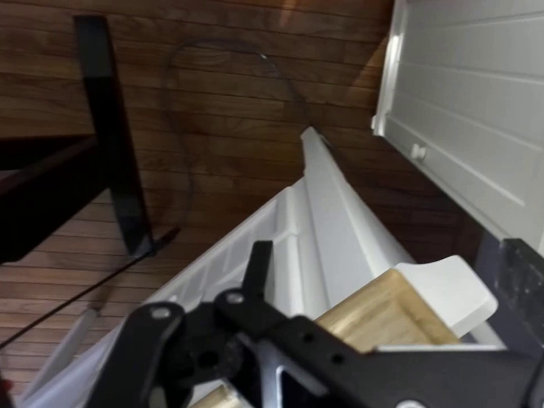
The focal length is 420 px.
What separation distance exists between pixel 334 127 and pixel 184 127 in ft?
1.418

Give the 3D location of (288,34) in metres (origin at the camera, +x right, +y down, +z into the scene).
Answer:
(0.047, -0.462, 1.134)

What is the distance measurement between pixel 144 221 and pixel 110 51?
0.452m

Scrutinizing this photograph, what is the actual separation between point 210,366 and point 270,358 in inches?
1.26

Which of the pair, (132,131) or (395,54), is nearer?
(395,54)

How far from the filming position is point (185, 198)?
1.295 metres

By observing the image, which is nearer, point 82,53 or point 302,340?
point 302,340

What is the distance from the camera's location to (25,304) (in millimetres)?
1442

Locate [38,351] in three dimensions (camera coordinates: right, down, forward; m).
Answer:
(-0.796, 0.506, 1.503)

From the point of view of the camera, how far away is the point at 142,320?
0.107 m

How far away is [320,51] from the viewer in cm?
114.7

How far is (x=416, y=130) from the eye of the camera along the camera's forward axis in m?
0.828

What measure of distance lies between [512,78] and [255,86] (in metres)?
0.794

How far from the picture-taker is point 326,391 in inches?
3.03

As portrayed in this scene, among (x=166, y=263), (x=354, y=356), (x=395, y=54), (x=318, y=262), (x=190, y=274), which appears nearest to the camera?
(x=354, y=356)

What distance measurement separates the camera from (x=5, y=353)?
150.9cm

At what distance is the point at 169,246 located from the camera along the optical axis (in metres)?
1.352

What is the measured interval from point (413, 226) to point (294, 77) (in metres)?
0.606

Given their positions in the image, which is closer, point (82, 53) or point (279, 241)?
point (279, 241)

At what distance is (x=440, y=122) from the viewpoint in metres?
0.701

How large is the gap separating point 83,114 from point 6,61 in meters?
0.215

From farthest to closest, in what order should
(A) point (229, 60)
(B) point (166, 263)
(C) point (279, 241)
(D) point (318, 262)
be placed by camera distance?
(B) point (166, 263) > (A) point (229, 60) > (C) point (279, 241) > (D) point (318, 262)

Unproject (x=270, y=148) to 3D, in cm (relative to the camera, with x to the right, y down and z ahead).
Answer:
(-0.3, -16.6, 124.0)
